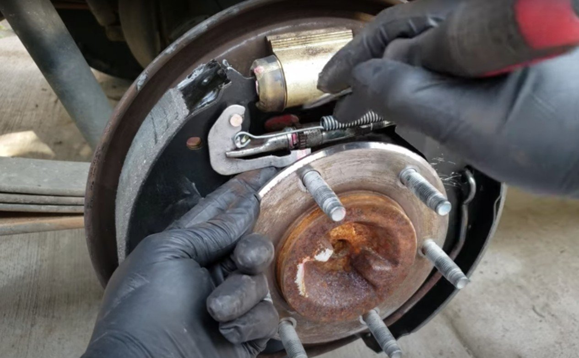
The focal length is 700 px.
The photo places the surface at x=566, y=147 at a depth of 16 in.
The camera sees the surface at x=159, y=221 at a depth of 23 in.
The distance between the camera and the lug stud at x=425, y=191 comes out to 22 in.
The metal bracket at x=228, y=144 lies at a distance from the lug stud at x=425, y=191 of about 6 in.
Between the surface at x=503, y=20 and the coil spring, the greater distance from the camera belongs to the coil spring.
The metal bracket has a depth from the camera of 22 in.
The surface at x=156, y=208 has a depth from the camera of 23 in.
